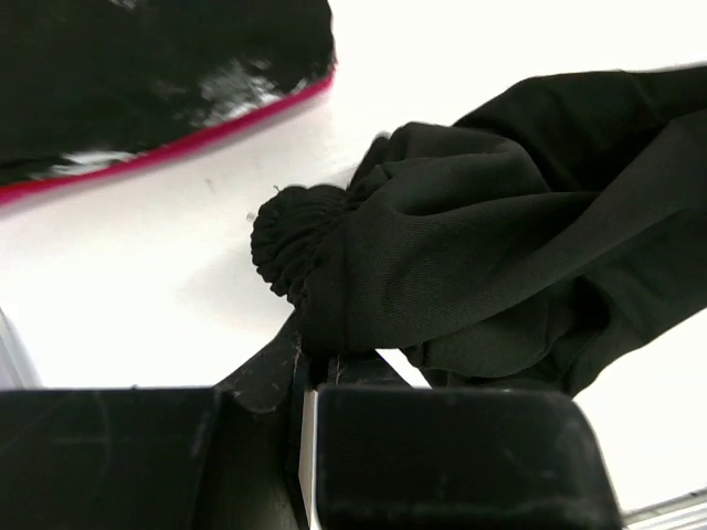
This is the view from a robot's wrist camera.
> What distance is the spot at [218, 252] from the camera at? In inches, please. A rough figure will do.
It's about 15 in away.
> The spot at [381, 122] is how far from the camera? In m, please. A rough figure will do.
Estimated at 0.36 m.
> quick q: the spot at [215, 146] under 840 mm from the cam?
yes
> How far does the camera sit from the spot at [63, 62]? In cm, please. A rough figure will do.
It's roughly 28 cm from the lens.
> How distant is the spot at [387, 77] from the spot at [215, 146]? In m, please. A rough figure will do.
About 0.15 m apart.
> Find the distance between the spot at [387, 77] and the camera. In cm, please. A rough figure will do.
It's about 35 cm away.
